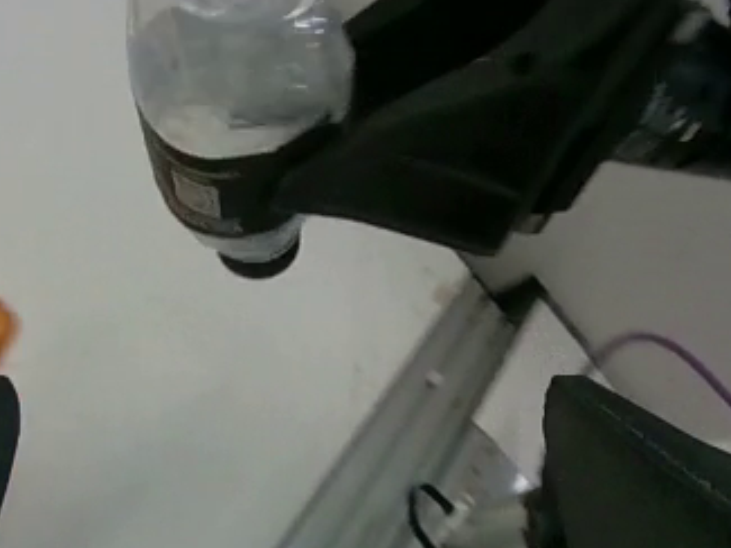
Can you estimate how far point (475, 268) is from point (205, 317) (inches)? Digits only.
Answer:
13.3
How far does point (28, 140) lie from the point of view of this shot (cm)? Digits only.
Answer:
56.9
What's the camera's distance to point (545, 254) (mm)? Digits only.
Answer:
876
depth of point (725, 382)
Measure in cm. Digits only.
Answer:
87.6
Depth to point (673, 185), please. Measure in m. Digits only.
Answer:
0.784
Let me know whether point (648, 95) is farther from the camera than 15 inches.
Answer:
no
